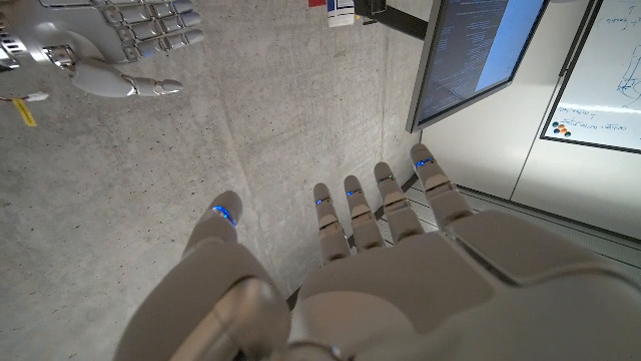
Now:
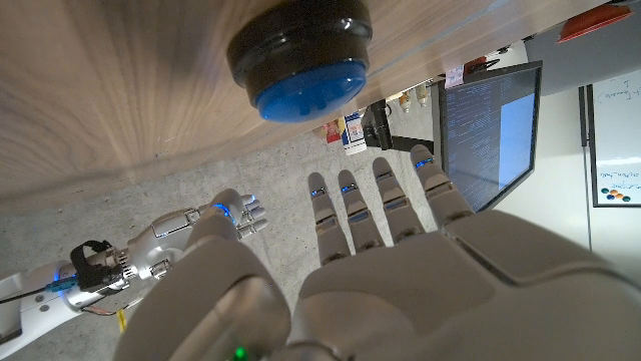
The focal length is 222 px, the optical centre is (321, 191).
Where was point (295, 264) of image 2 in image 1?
[261, 145]
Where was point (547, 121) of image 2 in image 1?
[540, 43]
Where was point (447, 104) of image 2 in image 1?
out of view
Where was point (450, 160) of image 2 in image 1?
[443, 33]
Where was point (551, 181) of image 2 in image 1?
[516, 109]
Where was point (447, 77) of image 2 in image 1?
out of view
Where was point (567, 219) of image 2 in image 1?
[510, 148]
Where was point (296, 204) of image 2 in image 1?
[265, 78]
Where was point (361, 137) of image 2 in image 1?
[350, 5]
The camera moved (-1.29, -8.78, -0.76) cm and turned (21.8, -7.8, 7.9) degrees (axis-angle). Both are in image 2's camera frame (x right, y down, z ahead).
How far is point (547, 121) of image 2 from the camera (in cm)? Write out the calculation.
Match in image 1: (540, 43)
Lens distortion: small, but non-square pixels can throw off triangulation
Estimated depth ≈ 158.3 cm
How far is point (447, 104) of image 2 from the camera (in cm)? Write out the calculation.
Match in image 1: out of view, so can't triangulate
Estimated depth ≈ 49.4 cm
